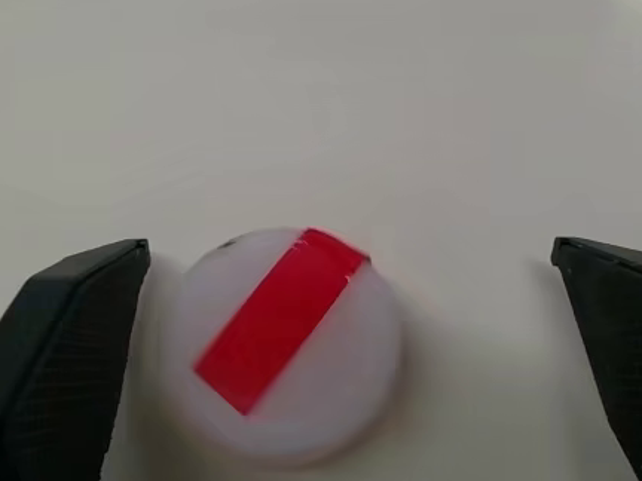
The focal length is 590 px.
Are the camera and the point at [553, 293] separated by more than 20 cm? No.
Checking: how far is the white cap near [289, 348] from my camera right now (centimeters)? 8.4
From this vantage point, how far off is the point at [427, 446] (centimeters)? 9.3
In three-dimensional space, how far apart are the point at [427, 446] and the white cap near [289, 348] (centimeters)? 2.8
